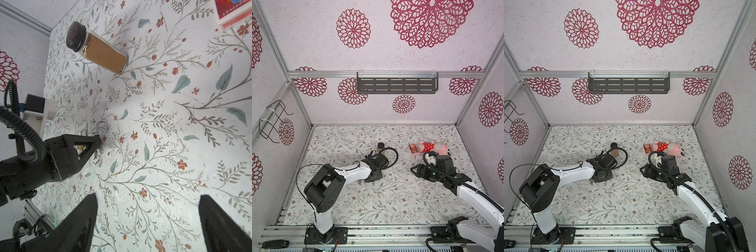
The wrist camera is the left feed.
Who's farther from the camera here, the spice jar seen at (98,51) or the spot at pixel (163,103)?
The spice jar seen at (98,51).

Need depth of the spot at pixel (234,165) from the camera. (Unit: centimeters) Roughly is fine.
~15 centimeters.

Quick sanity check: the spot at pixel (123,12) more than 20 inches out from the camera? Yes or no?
No.

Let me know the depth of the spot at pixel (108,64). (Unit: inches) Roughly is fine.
~11 inches.

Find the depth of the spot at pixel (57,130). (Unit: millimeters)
~544 millimeters.

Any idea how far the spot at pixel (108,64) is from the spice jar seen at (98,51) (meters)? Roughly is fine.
~0.03 meters.

